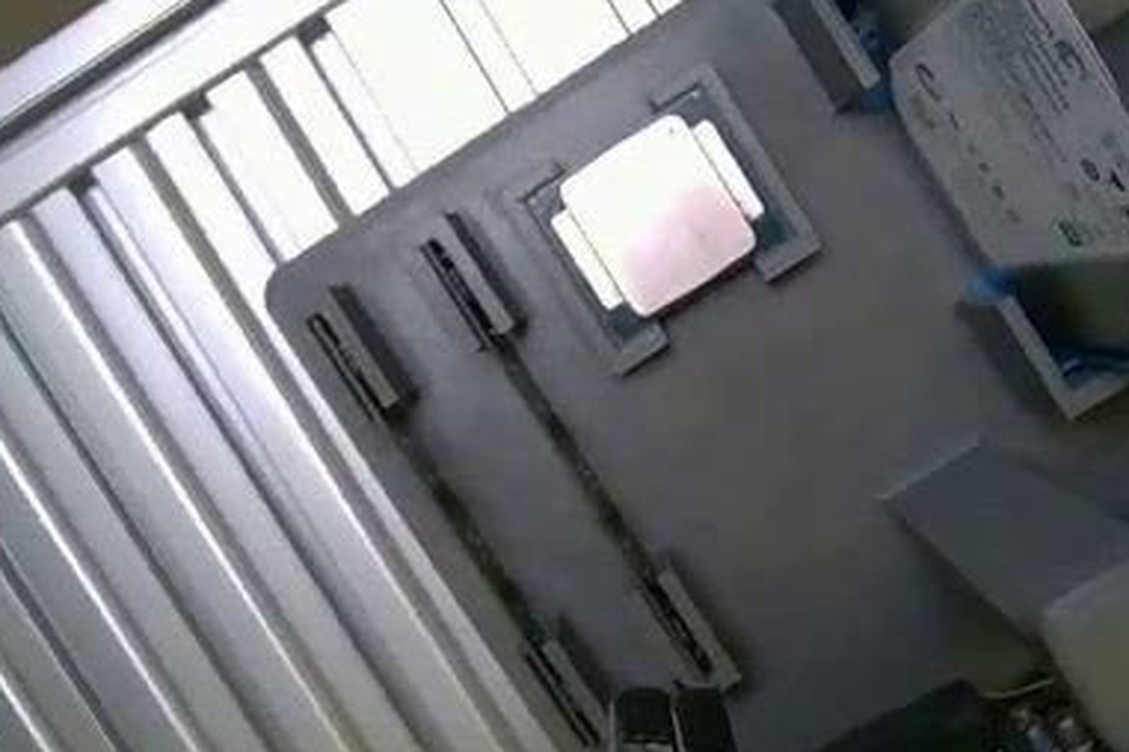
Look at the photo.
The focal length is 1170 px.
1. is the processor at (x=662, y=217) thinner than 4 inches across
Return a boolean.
true
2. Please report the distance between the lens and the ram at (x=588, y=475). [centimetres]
32.1 centimetres
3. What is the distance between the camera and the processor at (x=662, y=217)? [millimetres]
302 millimetres
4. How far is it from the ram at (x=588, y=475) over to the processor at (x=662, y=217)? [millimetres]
73 millimetres
